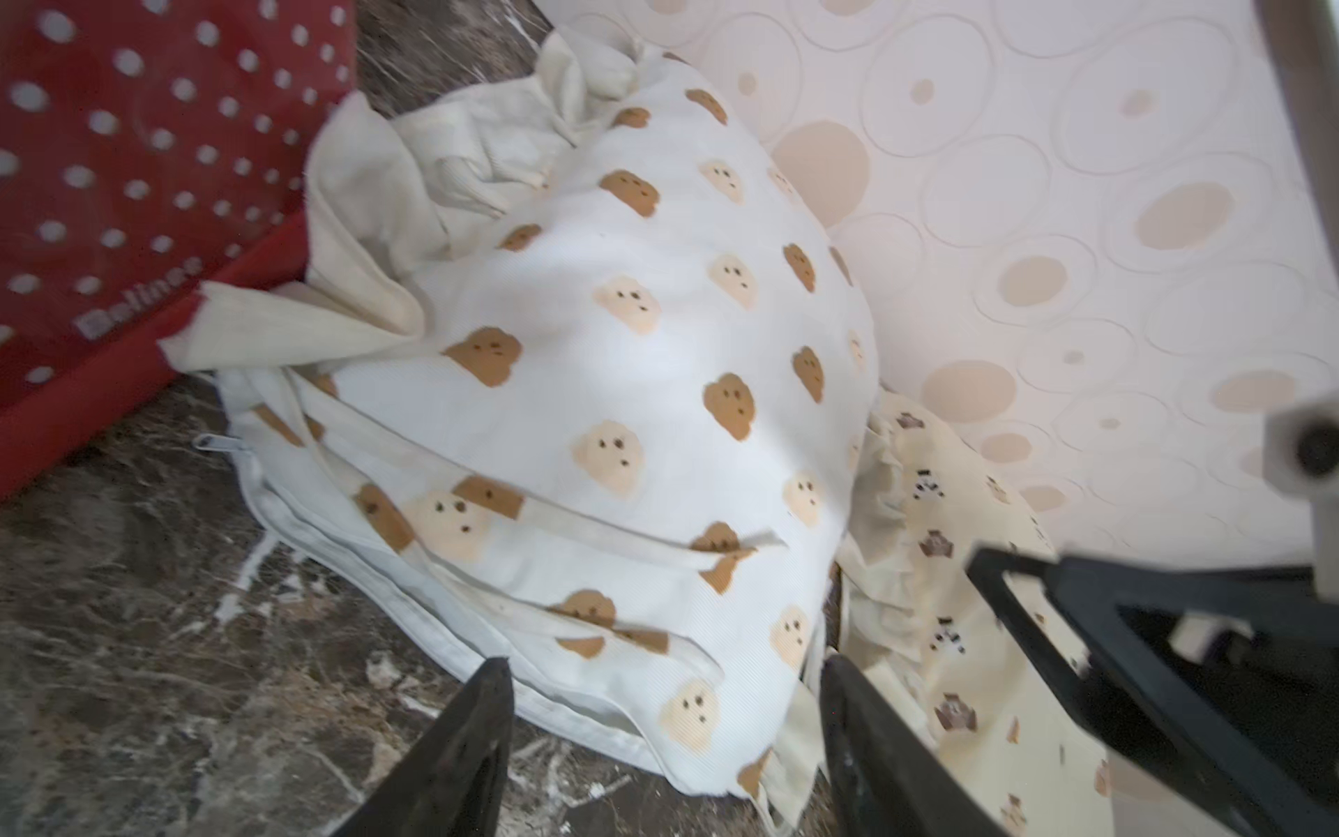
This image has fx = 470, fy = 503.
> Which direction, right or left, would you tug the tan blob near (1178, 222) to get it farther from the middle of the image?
right
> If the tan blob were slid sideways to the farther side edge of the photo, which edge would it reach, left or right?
left
